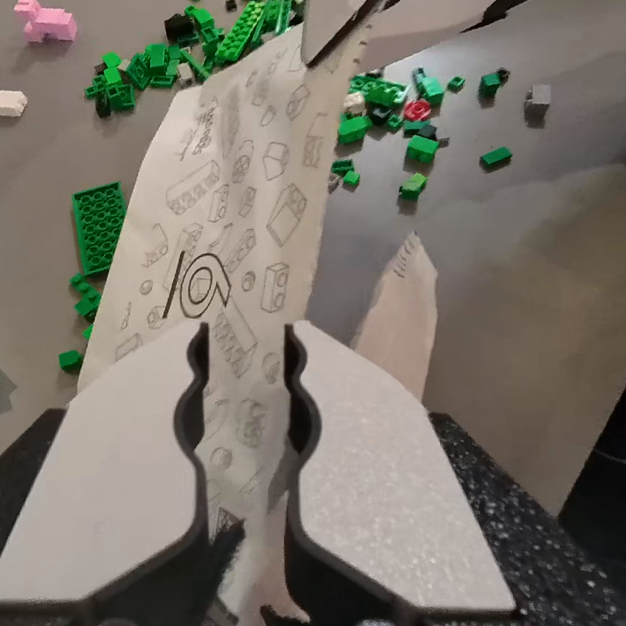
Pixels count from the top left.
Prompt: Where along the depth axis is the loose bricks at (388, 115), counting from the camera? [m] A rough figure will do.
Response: Approximately 0.34m.

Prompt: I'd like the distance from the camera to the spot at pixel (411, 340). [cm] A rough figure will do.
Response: The depth is 22cm.

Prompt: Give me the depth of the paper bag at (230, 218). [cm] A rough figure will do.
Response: About 17cm.

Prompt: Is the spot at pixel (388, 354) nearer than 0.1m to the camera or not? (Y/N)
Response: N

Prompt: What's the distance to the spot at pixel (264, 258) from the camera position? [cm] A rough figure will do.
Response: It's roughly 15cm from the lens.

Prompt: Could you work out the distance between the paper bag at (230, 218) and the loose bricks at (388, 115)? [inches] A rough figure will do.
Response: Best guess: 8in.

